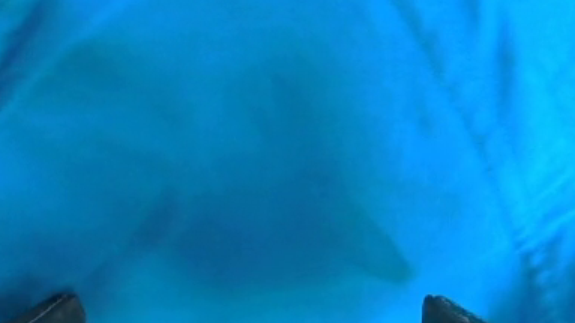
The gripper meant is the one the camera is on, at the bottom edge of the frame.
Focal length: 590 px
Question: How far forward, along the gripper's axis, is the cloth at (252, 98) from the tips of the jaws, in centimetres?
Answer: 3 centimeters

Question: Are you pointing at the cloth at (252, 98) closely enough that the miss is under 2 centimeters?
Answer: no

